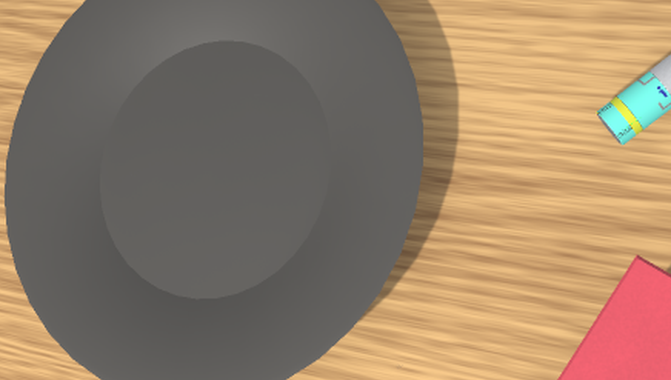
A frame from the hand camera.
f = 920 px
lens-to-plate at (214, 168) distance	36.5 centimeters
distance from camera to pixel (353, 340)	33.4 centimeters
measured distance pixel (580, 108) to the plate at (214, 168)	14.2 centimeters
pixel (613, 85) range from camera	31.5 centimeters
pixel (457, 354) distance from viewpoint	31.9 centimeters
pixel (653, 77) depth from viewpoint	29.7 centimeters
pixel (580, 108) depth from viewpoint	31.8 centimeters
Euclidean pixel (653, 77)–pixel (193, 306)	18.8 centimeters
